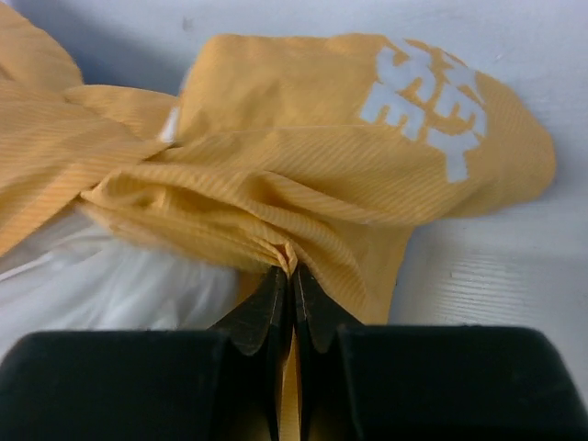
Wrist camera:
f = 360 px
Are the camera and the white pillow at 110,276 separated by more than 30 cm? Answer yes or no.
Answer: No
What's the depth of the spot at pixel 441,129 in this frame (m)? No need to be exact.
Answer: Roughly 0.16 m from the viewpoint.
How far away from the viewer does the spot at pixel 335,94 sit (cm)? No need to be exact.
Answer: It's roughly 16 cm from the lens.
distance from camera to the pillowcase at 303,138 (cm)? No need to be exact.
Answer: Its depth is about 15 cm.
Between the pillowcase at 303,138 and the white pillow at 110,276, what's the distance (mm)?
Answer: Around 96 mm.
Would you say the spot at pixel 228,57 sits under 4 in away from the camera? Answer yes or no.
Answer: No
